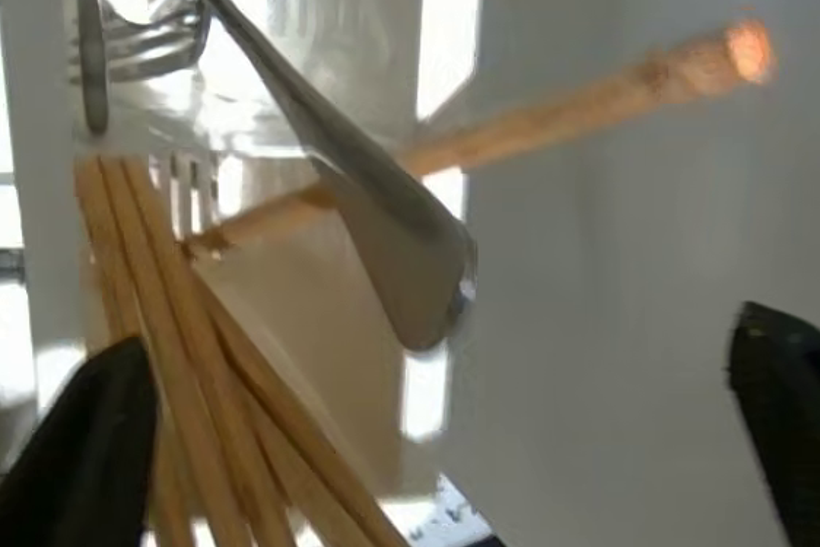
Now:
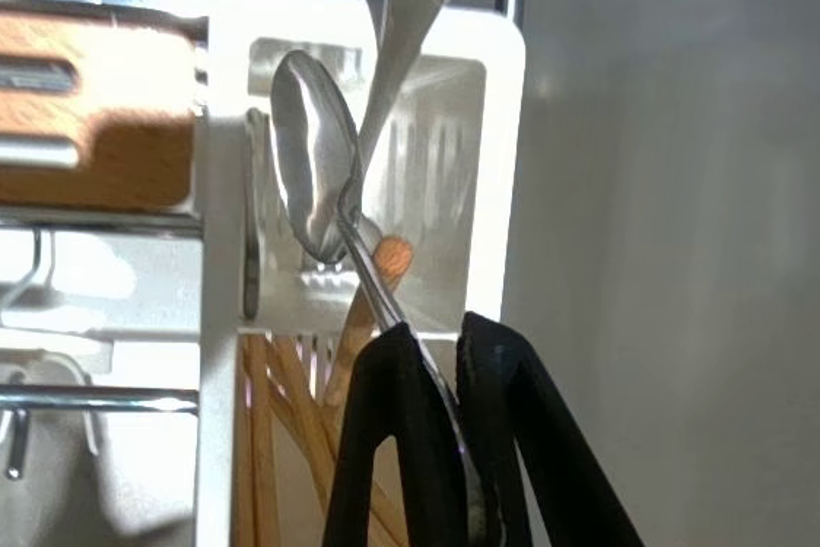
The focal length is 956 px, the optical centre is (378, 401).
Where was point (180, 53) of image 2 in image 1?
out of view
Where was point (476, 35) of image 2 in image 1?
out of view
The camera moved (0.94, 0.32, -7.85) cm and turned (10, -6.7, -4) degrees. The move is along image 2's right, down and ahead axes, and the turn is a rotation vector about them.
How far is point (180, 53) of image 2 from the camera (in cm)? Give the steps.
Same point in image 1: out of view, so can't triangulate
Depth ≈ 21.6 cm
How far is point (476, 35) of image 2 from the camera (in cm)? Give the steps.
Same point in image 1: out of view, so can't triangulate
Depth ≈ 22.4 cm
